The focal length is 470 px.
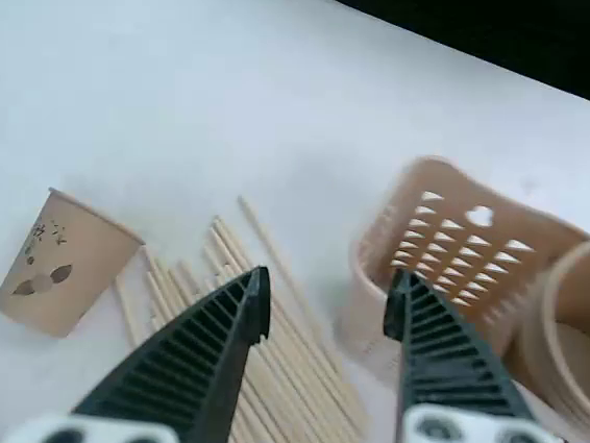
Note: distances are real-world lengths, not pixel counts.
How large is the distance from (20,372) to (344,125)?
33.5 centimetres

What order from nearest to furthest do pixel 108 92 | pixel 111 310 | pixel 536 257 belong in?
pixel 536 257, pixel 111 310, pixel 108 92

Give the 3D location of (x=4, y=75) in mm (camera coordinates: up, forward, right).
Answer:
(152, 487, -302)

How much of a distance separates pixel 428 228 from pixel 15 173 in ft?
1.214

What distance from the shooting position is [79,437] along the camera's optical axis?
0.245 feet

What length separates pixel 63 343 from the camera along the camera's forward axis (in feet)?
1.163

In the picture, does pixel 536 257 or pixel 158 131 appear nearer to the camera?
pixel 536 257

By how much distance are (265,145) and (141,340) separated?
20.1 cm

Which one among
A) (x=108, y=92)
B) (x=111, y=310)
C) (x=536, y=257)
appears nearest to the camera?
(x=536, y=257)

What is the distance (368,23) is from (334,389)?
38.0 cm

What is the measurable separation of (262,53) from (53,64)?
8.65 inches

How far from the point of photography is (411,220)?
284mm

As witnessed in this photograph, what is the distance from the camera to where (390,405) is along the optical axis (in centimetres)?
32.8

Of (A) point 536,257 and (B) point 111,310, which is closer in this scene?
(A) point 536,257

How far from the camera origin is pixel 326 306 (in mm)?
363

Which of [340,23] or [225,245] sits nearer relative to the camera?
[225,245]

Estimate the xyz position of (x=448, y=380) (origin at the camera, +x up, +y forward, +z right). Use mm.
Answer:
(-30, 91, 29)

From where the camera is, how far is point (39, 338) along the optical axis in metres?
0.357

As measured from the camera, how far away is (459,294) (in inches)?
12.42

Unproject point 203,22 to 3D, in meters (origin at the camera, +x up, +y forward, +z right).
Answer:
(0.219, 0.518, -0.100)

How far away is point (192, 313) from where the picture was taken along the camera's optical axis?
113mm

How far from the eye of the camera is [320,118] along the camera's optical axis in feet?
1.481

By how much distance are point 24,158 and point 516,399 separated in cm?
46.6
